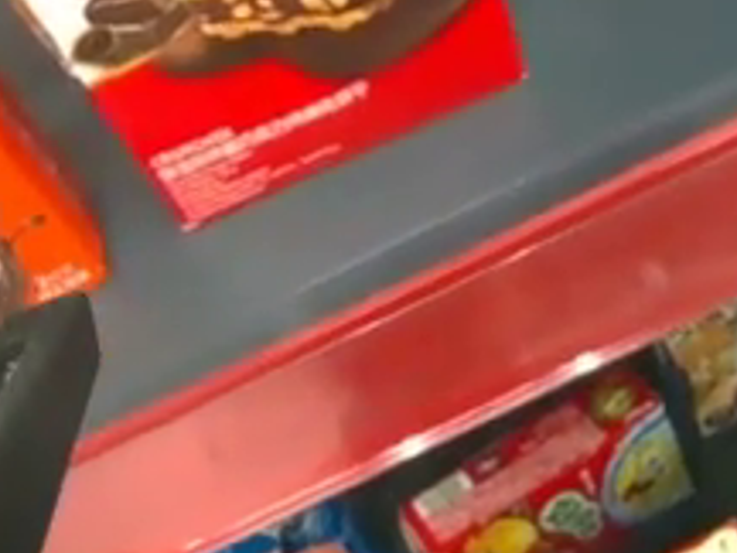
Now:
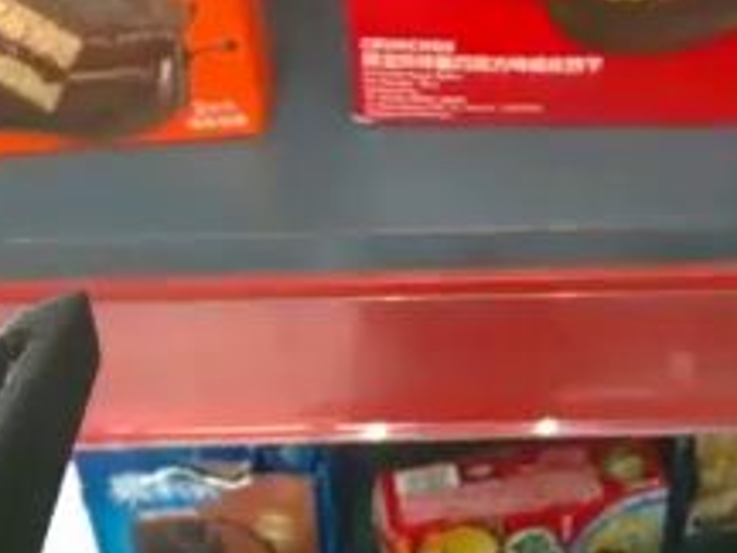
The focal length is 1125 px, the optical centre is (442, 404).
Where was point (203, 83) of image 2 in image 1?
[33, 261]
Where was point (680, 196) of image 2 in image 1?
[488, 168]
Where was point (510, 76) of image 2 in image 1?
[294, 133]
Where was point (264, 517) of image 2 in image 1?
out of view
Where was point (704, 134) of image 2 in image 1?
[490, 102]
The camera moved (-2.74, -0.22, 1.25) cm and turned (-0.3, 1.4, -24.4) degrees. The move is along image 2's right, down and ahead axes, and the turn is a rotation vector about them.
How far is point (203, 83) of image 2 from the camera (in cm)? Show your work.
Same point in image 1: (33, 261)
Lens distortion: small
Corrected for the turn = (33, 261) rotated by (0.3, -1.4, 24.4) degrees = (100, 90)
Shift in x = 100 - 203 = -103 px
Pixels from centre = 100 - 442 = -342 px
Depth = (focal length · move right - pixels from centre · move ahead) / shift = (1125 · (-2.74) - (-342) · 1.25) / (-103) = (-3082.5 - (-427.5)) / (-103) = -2655 / (-103) = 25.8 cm
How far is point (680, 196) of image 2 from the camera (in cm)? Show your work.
Same point in image 1: (488, 168)
Lens distortion: small
Corrected for the turn = (488, 168) rotated by (0.3, -1.4, 24.4) degrees = (556, 197)
Shift in x = 556 - 680 = -124 px
Pixels from centre = 556 - 442 = 114 px
Depth = (focal length · move right - pixels from centre · move ahead) / shift = (1125 · (-2.74) - 114 · 1.25) / (-124) = (-3082.5 - 142.5) / (-124) = -3225 / (-124) = 26.0 cm
